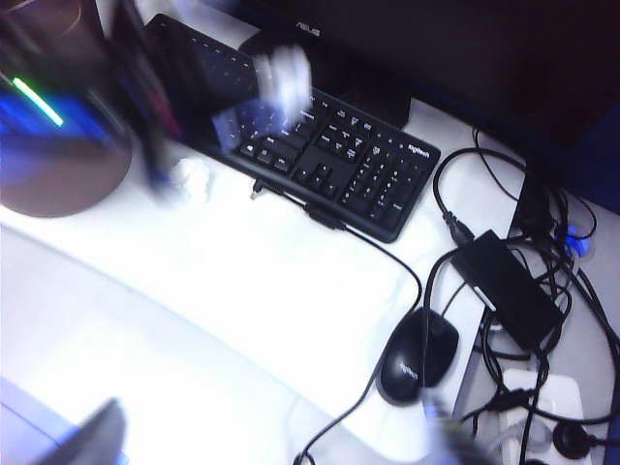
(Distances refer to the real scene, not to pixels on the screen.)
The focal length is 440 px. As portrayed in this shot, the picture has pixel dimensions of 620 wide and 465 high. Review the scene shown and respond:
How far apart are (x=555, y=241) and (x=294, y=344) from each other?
1.292ft

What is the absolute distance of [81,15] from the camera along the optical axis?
21.3cm

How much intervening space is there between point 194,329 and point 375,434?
9.03 inches

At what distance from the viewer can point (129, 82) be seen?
8.56 inches

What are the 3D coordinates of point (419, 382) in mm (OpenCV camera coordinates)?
(101, 146, 428)

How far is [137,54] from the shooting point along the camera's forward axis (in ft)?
0.70

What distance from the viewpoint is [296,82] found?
0.30 meters

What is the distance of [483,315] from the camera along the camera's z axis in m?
0.52

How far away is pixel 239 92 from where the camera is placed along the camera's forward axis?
27.6 cm

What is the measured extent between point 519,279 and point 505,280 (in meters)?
0.02

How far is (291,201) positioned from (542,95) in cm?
29.2

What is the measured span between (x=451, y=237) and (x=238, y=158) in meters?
0.28

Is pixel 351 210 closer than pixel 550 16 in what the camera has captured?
No

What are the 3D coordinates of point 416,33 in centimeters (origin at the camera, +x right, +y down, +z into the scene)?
(9.9, -19.5, 43.6)

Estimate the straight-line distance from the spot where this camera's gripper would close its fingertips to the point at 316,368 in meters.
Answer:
0.38

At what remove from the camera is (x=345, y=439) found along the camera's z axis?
1.564 ft

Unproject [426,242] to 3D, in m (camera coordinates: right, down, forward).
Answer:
(0.137, 0.014, 0.545)

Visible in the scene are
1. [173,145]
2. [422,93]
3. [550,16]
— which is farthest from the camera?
[422,93]

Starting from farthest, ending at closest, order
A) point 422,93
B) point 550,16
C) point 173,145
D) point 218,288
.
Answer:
point 422,93, point 173,145, point 218,288, point 550,16

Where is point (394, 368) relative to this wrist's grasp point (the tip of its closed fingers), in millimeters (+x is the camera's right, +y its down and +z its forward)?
(87, 98, 339)

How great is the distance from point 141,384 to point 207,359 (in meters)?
0.07

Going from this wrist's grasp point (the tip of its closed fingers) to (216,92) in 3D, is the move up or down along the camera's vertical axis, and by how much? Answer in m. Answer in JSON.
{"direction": "up", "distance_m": 0.120}

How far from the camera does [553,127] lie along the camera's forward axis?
0.45 m

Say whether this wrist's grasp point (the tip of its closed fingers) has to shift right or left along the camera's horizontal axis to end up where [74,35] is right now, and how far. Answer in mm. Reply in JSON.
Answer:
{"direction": "left", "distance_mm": 105}

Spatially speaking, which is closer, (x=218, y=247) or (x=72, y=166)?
(x=72, y=166)

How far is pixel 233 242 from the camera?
0.52m

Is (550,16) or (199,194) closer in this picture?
(550,16)
